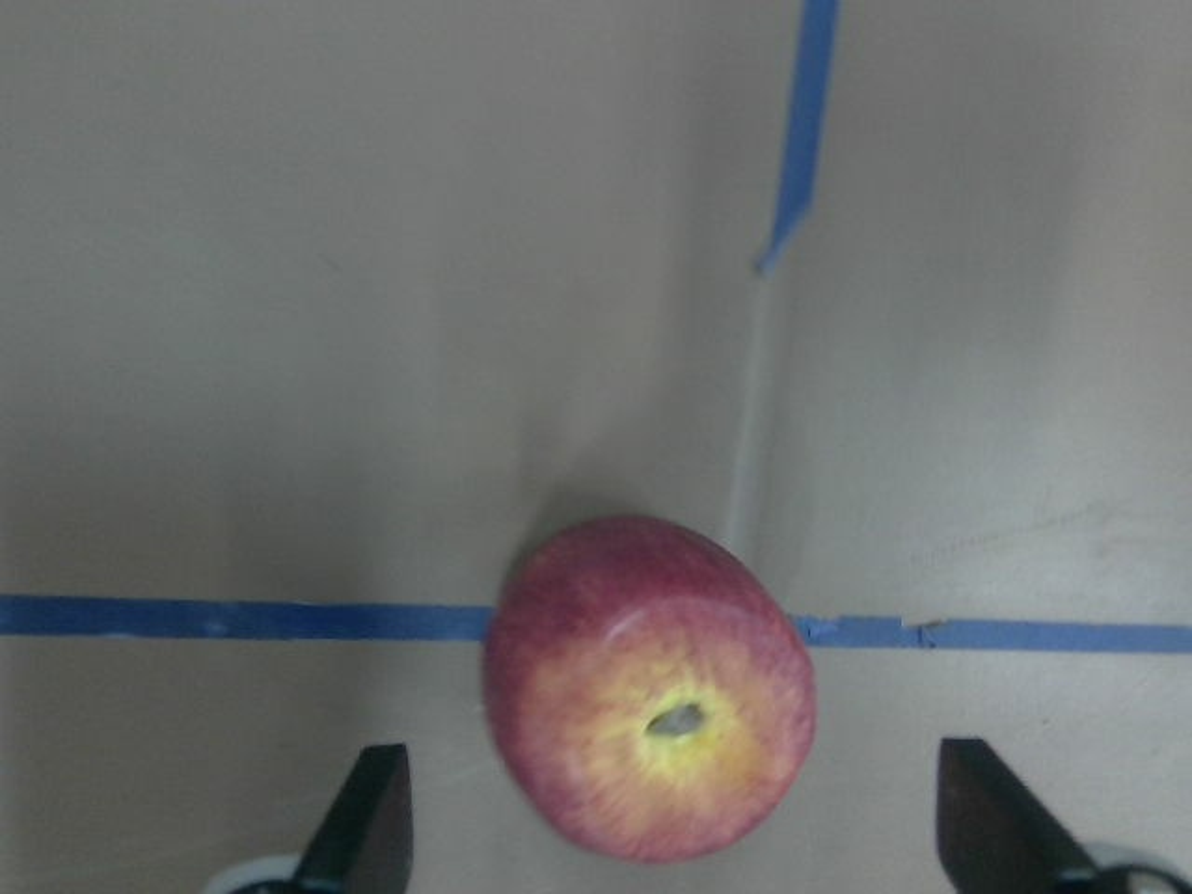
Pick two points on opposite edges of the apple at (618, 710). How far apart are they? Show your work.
Real span ≈ 8.0 cm
Opposite edges: (523, 789), (763, 591)
Span in pixels = √((763 - 523)² + (789 - 591)²) = 311 px
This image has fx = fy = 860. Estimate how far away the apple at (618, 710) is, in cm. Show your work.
Depth = focal length × real span / span in pixels = 860 × 8.0 / 311 = 22.1 cm
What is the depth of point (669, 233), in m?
0.244
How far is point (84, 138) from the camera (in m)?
0.208
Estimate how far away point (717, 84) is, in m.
0.240
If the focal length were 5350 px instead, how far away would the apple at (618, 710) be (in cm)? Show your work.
Depth = focal length × real span / span in pixels = 5350 × 8.0 / 311 = 137.6 cm
